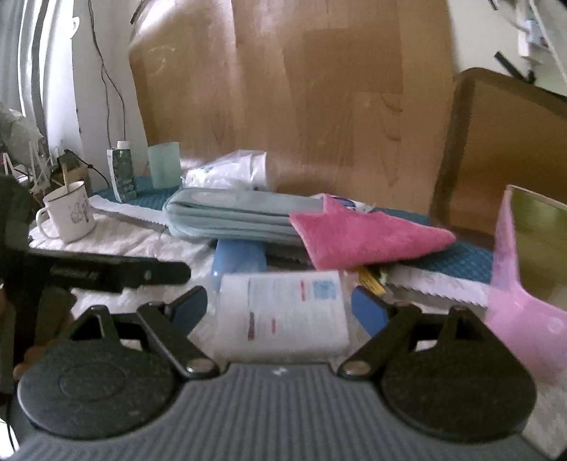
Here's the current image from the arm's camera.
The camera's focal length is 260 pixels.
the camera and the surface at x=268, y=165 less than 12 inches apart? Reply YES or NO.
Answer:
NO
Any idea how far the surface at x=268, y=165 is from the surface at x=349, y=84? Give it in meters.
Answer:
0.196 meters
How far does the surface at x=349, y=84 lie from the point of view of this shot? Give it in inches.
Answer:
15.1 inches or so.
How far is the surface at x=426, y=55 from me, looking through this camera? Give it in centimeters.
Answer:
That's 30.1 centimeters.
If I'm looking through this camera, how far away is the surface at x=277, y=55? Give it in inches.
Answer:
That's 15.9 inches.
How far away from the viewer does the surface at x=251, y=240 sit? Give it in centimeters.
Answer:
Close to 25.1 centimeters.
